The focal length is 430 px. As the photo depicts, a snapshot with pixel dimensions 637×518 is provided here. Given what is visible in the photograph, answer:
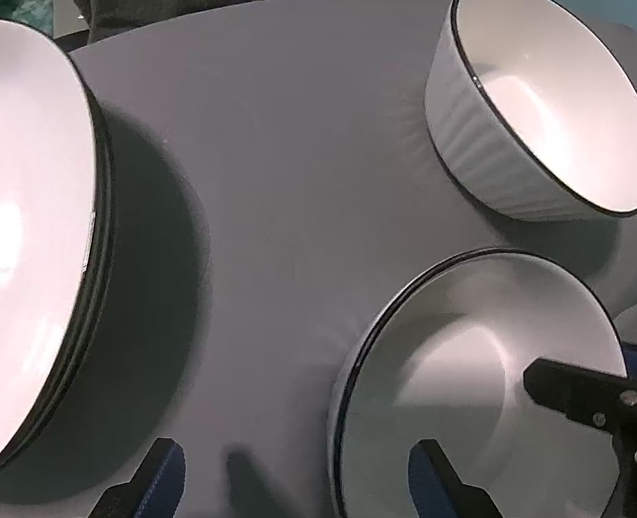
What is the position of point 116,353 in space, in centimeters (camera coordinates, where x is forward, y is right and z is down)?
(14.9, -7.9, 3.4)

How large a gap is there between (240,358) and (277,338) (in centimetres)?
1.6

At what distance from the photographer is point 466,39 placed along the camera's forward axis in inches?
7.52

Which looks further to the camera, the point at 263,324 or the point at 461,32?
the point at 461,32

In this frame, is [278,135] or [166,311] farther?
[278,135]

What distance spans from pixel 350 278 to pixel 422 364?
1.81 inches

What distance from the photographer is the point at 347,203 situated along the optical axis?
0.181 m

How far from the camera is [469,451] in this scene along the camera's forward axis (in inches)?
6.03

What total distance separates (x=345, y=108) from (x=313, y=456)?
0.154 metres

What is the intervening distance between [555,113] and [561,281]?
0.371 ft

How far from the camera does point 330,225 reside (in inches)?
6.99

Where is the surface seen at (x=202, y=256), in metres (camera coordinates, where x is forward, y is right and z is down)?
(0.164, -0.046, -0.002)

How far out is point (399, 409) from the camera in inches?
5.92

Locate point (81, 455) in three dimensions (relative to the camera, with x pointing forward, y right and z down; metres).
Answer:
(0.137, -0.095, 0.075)

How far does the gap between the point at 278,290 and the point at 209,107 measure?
88 millimetres

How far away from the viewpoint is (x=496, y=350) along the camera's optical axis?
0.525ft

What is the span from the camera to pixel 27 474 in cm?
12.9

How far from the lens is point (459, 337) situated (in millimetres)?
159

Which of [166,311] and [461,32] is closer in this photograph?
[166,311]

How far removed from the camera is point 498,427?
0.510 ft

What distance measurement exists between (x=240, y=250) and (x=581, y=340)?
138 mm
